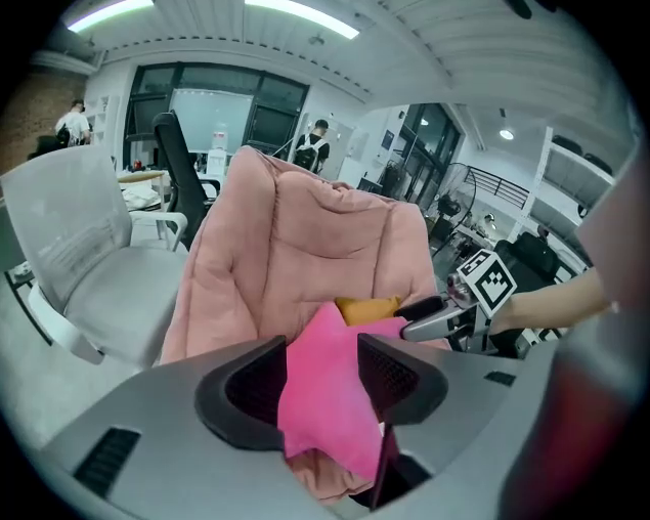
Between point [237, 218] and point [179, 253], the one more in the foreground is point [237, 218].
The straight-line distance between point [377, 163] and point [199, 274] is 428.3 cm.
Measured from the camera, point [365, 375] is 8.3 cm away.
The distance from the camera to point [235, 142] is 229.2 cm.
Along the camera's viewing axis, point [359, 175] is 305.8 cm out.
